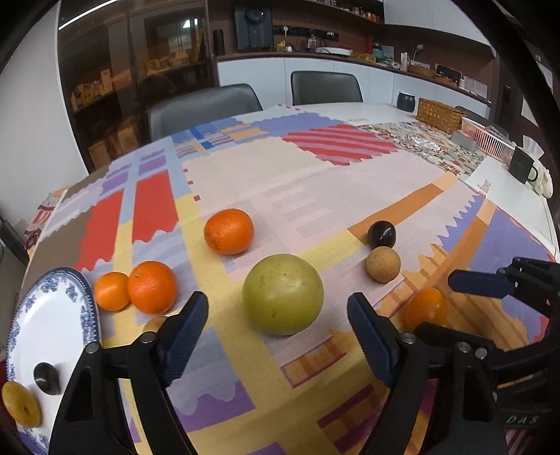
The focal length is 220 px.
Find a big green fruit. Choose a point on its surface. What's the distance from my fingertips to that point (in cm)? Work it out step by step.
Where the fingertips would meet: at (277, 294), depth ≈ 13.1 cm
Big green fruit: at (282, 288), depth ≈ 10.7 cm
Forward = object depth - fingertip depth = 10.7 - 13.1 = -2.4 cm
Right of the fingertips ≈ 0.3 cm
Down from the fingertips ≈ -0.9 cm
Total distance = √(forward² + right² + down²) = √((-2.4)² + 0.3² + (-0.9)²) = 2.6 cm
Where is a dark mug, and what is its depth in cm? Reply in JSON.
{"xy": [405, 102], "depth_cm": 68.4}
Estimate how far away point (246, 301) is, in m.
0.115
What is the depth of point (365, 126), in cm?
44.8
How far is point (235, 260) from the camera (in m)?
0.173
